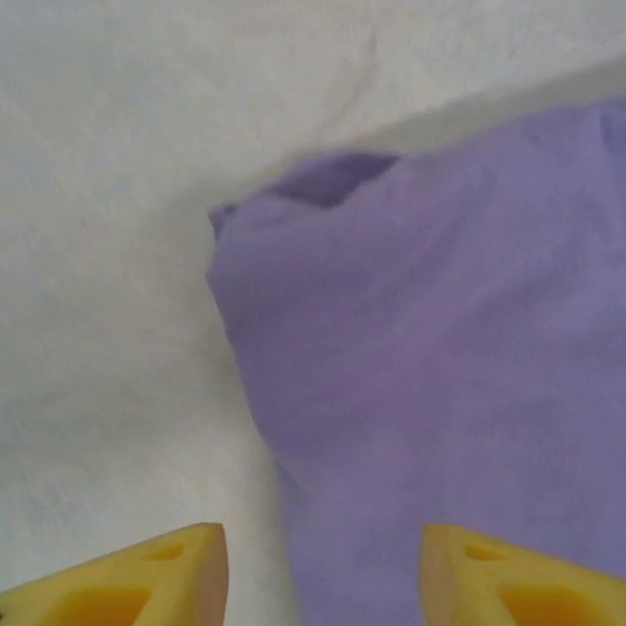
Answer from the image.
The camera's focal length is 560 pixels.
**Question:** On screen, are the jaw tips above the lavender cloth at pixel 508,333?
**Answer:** no

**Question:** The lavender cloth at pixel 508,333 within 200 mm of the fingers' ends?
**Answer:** yes

